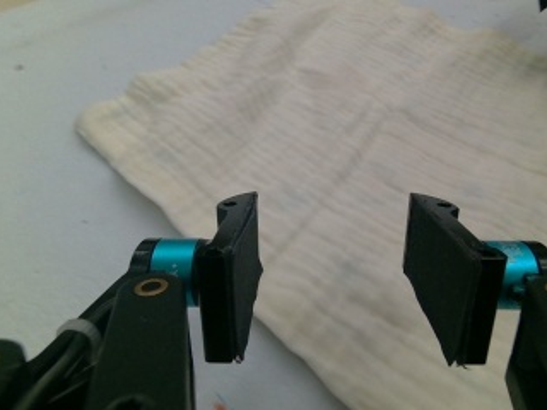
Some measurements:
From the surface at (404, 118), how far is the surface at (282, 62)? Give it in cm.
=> 10.1 centimeters
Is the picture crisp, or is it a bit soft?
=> The picture is a bit soft and grainy, with little fine detail.
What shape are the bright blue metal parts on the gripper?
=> They are short, round cylinders.
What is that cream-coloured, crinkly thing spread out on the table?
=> A piece of cloth
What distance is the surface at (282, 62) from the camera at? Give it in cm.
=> 27.5 centimeters
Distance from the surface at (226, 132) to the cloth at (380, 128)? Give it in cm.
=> 9.5 centimeters
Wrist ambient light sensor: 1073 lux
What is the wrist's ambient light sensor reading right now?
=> The ambient light sensor reads 1073 lux.
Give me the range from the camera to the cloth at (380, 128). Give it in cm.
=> 22.7 centimeters
